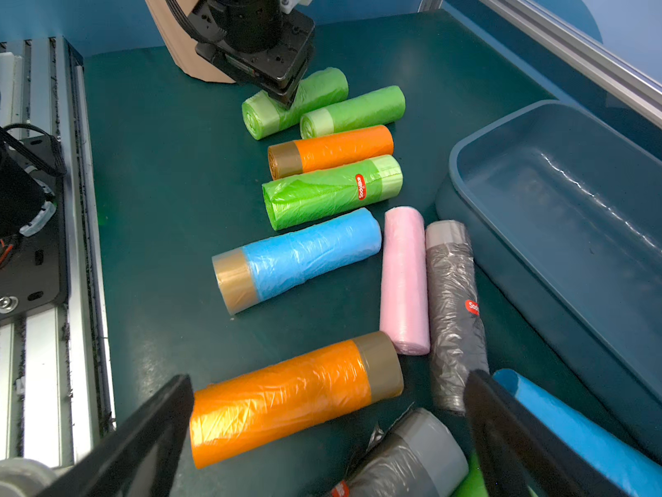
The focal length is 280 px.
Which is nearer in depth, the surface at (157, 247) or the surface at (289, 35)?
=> The surface at (289, 35).
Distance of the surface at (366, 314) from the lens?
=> 27.5 centimeters.
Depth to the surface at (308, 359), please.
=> 21.5 centimeters.
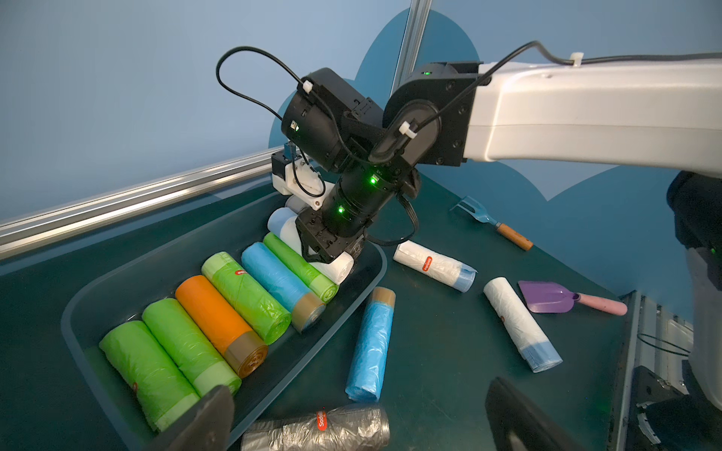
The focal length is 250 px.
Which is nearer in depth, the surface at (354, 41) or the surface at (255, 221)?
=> The surface at (255, 221).
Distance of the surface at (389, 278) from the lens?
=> 45.7 centimeters.
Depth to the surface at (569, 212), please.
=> 56.1 centimeters.
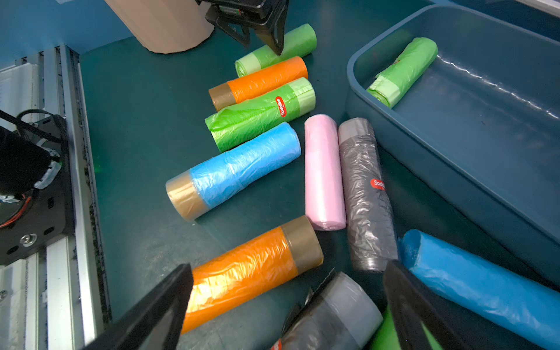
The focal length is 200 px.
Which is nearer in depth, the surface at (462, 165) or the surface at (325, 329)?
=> The surface at (325, 329).
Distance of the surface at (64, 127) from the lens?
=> 30.1 centimeters.
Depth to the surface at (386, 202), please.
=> 19.5 centimeters.
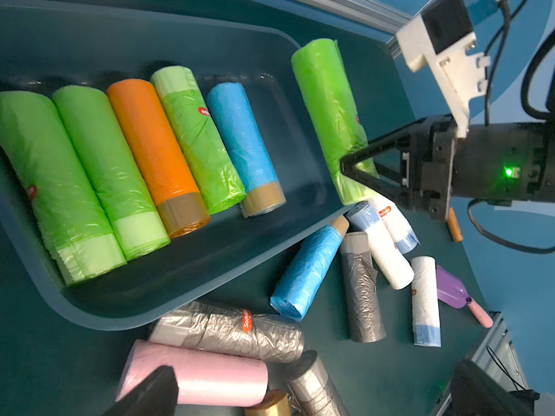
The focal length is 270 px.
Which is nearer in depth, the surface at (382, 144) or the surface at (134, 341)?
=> The surface at (382, 144).
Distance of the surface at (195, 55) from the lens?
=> 34.0 centimeters.
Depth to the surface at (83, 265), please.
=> 22.8 centimeters.
